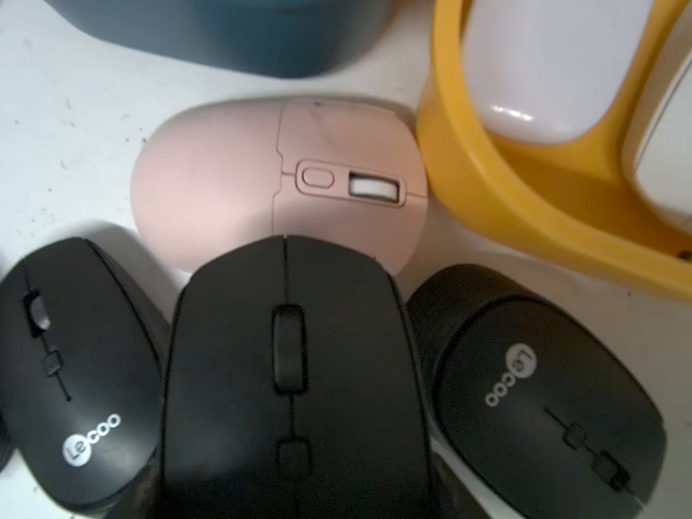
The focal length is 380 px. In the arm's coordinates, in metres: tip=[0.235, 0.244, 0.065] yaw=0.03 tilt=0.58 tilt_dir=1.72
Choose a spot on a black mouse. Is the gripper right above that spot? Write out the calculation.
Black mouse: at (293, 367)
Spot straight below the gripper: (300, 471)
Error right in the picture ≈ 0.000 m
Error up in the picture ≈ 0.027 m
Picture right, in the arm's axes = (cos(yaw), sin(yaw)) = (cos(0.03), sin(0.03)) = (1.000, 0.030)
Picture up, in the arm's axes = (-sin(yaw), cos(yaw)) = (-0.030, 1.000)
Move = error right * picture right + error up * picture up = 0.000 * (1.000, 0.030) + 0.027 * (-0.030, 1.000) = (-0.001, 0.027) m
Goal = tip + move = (0.235, 0.244) + (-0.001, 0.027) = (0.234, 0.271) m
Length of the move = sqrt((-0.001)^2 + 0.027^2) = 0.027 m
Lined up (within 0.02 m)? 0.027 >= 0.02, so no
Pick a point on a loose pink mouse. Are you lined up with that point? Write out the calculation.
Loose pink mouse: at (274, 184)
Spot straight below the gripper: (300, 471)
Error right in the picture ≈ -0.010 m
Error up in the picture ≈ 0.073 m
Picture right, in the arm's axes = (cos(yaw), sin(yaw)) = (cos(0.03), sin(0.03)) = (1.000, 0.030)
Picture up, in the arm's axes = (-sin(yaw), cos(yaw)) = (-0.030, 1.000)
Move = error right * picture right + error up * picture up = -0.010 * (1.000, 0.030) + 0.073 * (-0.030, 1.000) = (-0.012, 0.073) m
Goal = tip + move = (0.235, 0.244) + (-0.012, 0.073) = (0.223, 0.317) m
Length of the move = sqrt((-0.012)^2 + 0.073^2) = 0.074 m
Lined up (within 0.02 m)? 0.074 >= 0.02, so no
